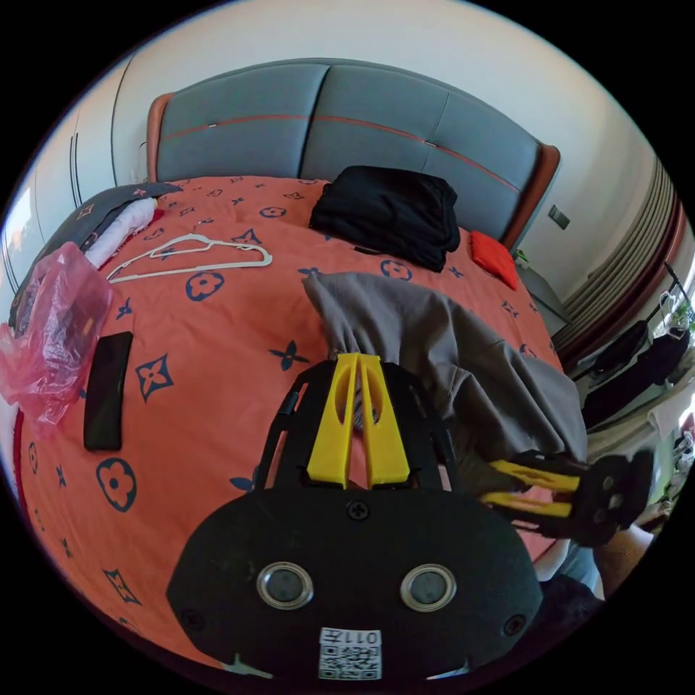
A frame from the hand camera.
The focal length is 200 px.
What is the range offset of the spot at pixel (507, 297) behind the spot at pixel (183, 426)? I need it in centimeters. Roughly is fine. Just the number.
32
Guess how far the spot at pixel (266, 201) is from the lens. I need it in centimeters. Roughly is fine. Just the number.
50
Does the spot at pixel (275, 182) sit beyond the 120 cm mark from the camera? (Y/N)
N.
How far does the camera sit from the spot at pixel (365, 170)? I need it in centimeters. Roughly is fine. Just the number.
46
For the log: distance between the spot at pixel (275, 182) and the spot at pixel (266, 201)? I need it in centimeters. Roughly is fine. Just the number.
23
